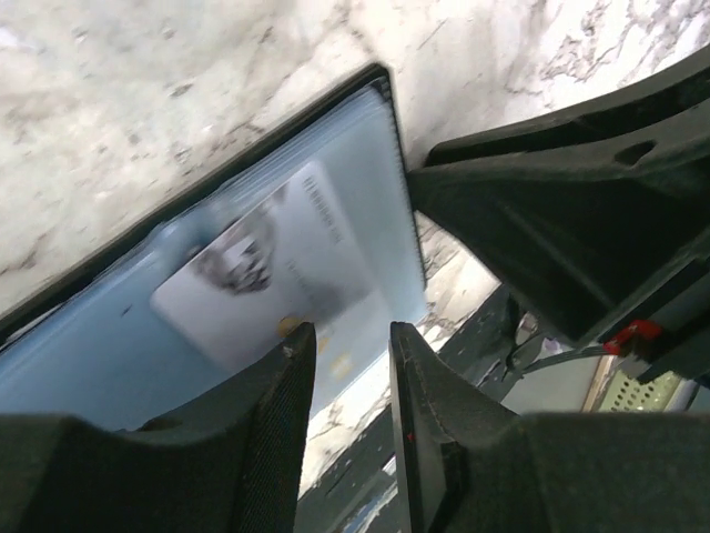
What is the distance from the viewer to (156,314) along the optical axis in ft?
0.377

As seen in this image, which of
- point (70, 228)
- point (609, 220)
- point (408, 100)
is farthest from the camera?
point (408, 100)

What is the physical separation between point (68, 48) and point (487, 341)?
0.867 feet

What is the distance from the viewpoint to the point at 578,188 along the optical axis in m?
0.125

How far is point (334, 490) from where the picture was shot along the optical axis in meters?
0.232

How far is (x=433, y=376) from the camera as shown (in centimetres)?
9.8

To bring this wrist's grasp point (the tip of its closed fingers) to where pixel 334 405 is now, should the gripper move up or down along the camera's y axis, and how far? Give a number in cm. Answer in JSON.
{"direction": "down", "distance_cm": 3.8}

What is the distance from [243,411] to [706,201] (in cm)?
10.7

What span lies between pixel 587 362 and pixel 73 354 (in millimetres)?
588

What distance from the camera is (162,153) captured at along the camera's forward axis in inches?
4.36

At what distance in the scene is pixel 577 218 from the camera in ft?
0.429

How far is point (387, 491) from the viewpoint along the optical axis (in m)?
0.273

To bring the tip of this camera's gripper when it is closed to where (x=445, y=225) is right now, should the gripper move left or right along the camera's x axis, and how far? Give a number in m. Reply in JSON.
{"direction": "right", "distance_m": 0.032}

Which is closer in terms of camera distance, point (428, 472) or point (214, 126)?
point (428, 472)

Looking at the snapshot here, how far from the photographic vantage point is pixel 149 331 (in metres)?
0.115

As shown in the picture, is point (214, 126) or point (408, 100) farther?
point (408, 100)

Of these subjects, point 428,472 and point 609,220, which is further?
point 609,220

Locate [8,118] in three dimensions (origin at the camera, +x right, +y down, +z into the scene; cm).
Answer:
(-6.2, -2.7, 8.9)

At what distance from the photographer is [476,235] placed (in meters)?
0.161

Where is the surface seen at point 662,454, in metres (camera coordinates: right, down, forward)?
(0.021, 0.013, 0.031)

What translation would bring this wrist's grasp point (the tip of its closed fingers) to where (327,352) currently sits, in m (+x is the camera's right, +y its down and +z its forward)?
(-0.009, 0.009, 0.015)

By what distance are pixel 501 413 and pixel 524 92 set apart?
7.22 inches

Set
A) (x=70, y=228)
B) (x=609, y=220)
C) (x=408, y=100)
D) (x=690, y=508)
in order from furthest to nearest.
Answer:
(x=408, y=100), (x=609, y=220), (x=70, y=228), (x=690, y=508)

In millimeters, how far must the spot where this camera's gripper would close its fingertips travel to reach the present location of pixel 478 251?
52

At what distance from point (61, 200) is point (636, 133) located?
0.429ft

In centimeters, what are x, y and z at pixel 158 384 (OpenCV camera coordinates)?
(-4.9, 3.0, 12.2)

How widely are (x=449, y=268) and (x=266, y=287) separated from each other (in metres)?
0.119
